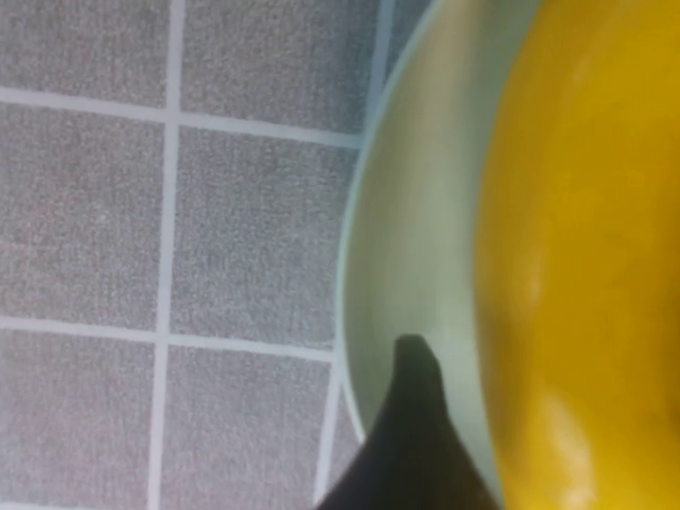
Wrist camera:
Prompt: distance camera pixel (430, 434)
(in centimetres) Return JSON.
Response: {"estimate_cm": 7.8}

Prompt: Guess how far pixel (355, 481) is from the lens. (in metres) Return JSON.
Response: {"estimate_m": 0.065}

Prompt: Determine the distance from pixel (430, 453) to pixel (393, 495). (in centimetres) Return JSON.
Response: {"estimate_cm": 1.3}

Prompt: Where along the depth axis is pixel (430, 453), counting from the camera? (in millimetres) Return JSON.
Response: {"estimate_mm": 72}

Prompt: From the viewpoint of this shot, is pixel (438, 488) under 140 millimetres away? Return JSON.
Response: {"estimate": true}

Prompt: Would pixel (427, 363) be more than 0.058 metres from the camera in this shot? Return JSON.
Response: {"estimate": true}

